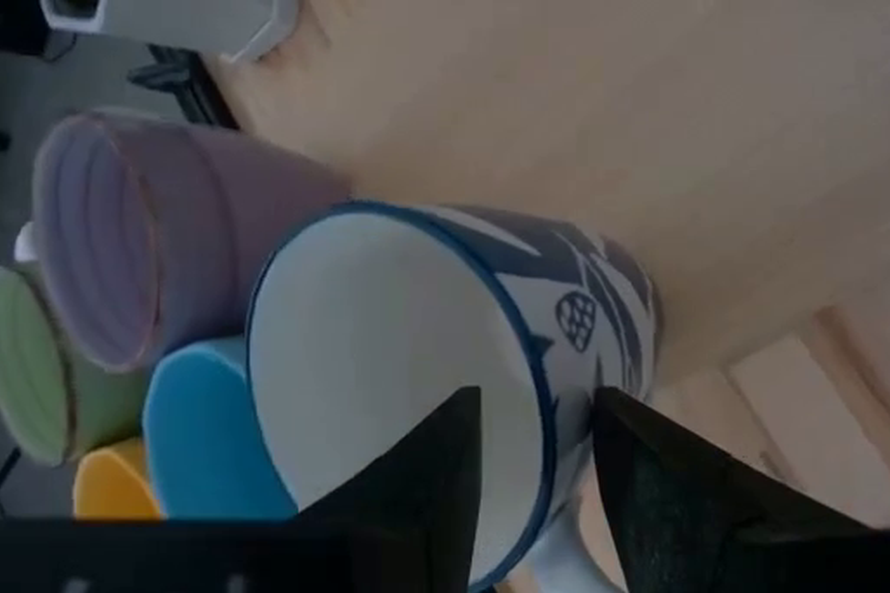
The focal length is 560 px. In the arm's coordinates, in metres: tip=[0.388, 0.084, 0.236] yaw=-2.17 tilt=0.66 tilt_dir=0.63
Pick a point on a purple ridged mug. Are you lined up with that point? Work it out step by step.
Purple ridged mug: at (170, 200)
Going straight down, the gripper lands at: (696, 341)
Gap right in the image ≈ -0.126 m
Gap up in the image ≈ 0.046 m
Image right, in the arm's axes = (cos(yaw), sin(yaw)) = (cos(-2.17), sin(-2.17)) = (-0.564, -0.826)
Image up, in the arm's axes = (-sin(yaw), cos(yaw)) = (0.826, -0.564)
Move = gap right × image right + gap up × image up = -0.126 × (-0.564, -0.826) + 0.046 × (0.826, -0.564) = (0.109, 0.078) m
Target = tip + move = (0.388, 0.084) + (0.109, 0.078) = (0.497, 0.162) m
Length of the move = √(0.109² + 0.078²) = 0.134 m
Lined up (within 0.02 m)? 0.134 ≥ 0.02, so no
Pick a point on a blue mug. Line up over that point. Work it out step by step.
Blue mug: at (212, 475)
Going straight down, the gripper lands at: (696, 341)
Gap right in the image ≈ -0.143 m
Gap up in the image ≈ -0.052 m
Image right, in the arm's axes = (cos(yaw), sin(yaw)) = (cos(-2.17), sin(-2.17)) = (-0.564, -0.826)
Image up, in the arm's axes = (-sin(yaw), cos(yaw)) = (0.826, -0.564)
Move = gap right × image right + gap up × image up = -0.143 × (-0.564, -0.826) + (-0.052) × (0.826, -0.564) = (0.038, 0.147) m
Target = tip + move = (0.388, 0.084) + (0.038, 0.147) = (0.426, 0.231) m
Length of the move = √(0.038² + 0.147²) = 0.152 m
Lined up before the move (within 0.02 m)? 0.152 ≥ 0.02, so no
